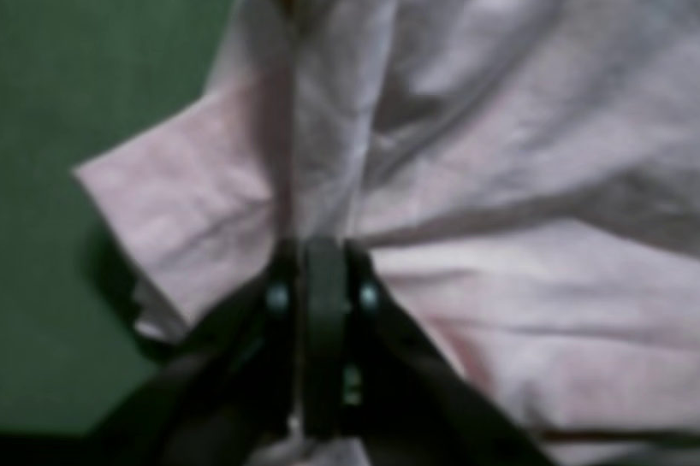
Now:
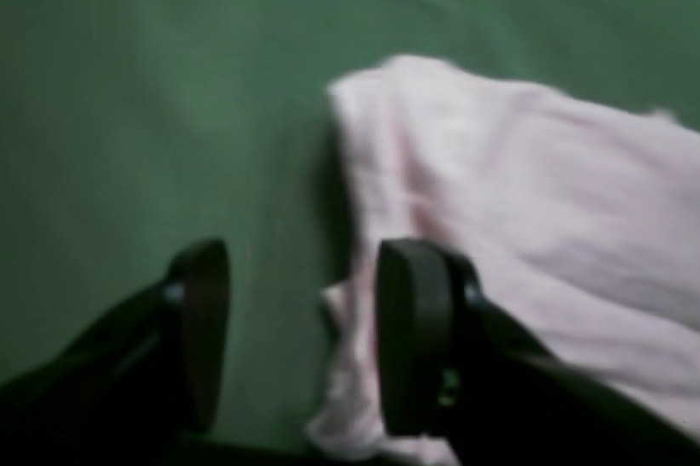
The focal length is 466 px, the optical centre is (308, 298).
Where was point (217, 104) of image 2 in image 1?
out of view
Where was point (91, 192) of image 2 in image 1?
out of view
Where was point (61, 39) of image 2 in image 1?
out of view
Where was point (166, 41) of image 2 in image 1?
out of view
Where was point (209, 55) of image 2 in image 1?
out of view
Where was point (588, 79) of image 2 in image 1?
out of view
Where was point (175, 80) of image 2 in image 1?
out of view
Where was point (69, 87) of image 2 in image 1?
out of view
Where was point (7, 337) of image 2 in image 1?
out of view
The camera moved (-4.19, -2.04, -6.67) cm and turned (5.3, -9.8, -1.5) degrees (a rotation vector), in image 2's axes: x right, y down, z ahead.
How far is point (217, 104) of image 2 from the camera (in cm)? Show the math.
Match in image 1: out of view, so can't triangulate
Depth ≈ 18.7 cm
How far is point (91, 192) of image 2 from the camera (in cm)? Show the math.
Match in image 1: out of view, so can't triangulate
Depth ≈ 17.9 cm
